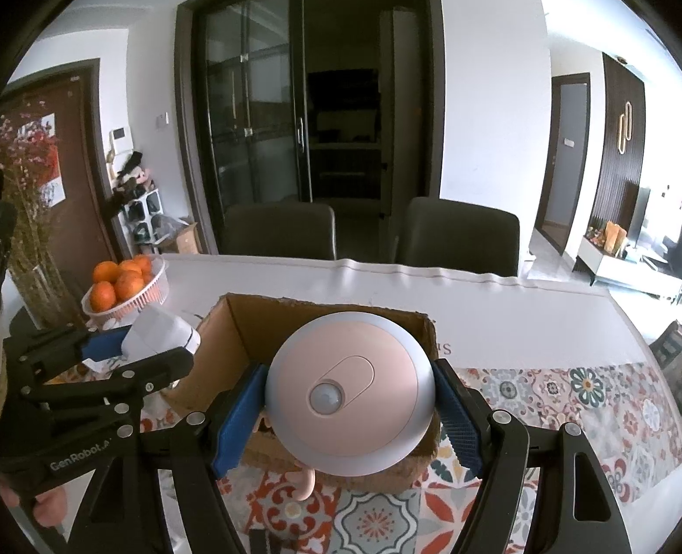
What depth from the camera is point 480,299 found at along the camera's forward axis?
507 millimetres

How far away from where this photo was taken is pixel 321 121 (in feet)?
4.707

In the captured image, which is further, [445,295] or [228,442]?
[445,295]

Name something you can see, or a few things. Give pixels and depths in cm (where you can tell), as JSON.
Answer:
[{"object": "patterned runner", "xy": [582, 394]}, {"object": "adapter", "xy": [162, 335], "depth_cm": 12.7}]

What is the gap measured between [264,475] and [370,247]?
1801mm

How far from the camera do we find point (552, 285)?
20.96 inches

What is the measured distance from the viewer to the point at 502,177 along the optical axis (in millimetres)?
1143

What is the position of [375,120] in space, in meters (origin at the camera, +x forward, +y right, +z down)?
(1.374, 0.195, -0.922)

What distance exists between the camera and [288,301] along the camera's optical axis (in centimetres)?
27.8

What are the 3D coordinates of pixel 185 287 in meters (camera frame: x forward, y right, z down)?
(0.592, -0.389, 0.020)

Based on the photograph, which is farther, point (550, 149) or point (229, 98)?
point (550, 149)

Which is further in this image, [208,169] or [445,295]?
[208,169]

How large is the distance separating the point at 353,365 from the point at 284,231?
0.654 metres

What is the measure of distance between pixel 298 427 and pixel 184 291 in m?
0.611

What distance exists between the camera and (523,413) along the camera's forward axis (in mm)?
279

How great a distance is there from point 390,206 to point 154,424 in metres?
1.587

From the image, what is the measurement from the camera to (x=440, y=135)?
1112 mm

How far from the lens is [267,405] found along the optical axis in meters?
0.096
